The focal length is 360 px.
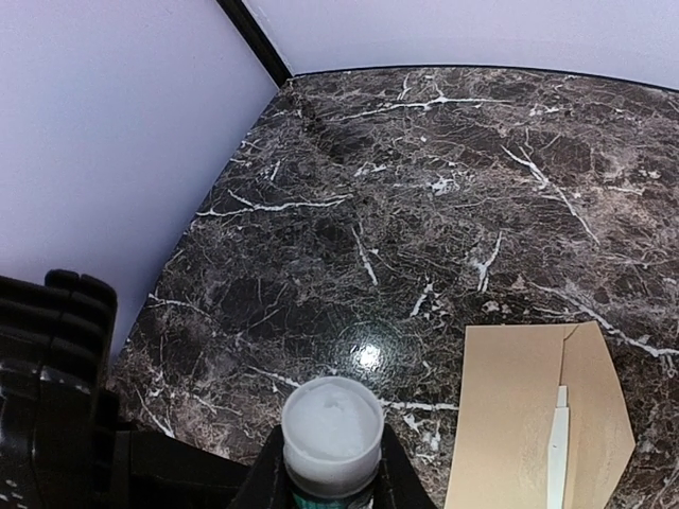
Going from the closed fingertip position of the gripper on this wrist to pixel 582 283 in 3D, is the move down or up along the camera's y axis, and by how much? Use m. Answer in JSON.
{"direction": "up", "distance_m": 0.025}

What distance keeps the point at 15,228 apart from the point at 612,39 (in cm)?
87.5

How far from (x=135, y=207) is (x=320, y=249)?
333 mm

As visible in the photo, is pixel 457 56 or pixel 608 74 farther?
pixel 457 56

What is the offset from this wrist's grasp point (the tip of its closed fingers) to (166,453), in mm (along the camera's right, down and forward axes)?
(-55, 14, 7)

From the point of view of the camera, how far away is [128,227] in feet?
1.755

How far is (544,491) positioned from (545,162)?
0.340 meters

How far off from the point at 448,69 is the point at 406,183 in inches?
9.44

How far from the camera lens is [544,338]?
0.280 metres

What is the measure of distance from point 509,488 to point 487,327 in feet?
0.485

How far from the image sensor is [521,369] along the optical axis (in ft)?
0.910

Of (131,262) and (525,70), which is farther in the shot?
(131,262)

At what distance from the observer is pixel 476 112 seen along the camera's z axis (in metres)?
0.439

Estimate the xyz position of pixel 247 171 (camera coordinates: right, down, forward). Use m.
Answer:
(-0.137, -0.141, 0.589)

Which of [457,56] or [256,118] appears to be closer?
[457,56]

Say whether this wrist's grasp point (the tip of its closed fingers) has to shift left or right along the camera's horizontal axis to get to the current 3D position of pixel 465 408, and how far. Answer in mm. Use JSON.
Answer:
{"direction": "right", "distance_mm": 118}

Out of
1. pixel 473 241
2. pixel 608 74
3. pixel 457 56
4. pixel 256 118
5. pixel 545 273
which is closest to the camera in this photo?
pixel 545 273

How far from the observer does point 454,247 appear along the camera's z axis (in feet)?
1.201

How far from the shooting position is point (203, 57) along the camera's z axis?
580mm

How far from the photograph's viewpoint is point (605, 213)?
30.3 cm

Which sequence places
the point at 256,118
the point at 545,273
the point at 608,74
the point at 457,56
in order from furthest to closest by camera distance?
the point at 256,118
the point at 457,56
the point at 608,74
the point at 545,273

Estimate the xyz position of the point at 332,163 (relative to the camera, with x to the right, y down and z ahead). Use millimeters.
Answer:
(4, -130, 507)

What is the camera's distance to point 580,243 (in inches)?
11.97

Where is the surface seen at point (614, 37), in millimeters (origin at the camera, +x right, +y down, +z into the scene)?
(392, -299, 330)

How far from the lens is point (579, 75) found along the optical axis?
39.5 centimetres

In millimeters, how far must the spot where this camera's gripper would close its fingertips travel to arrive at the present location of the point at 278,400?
297

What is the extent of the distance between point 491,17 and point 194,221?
0.575 m
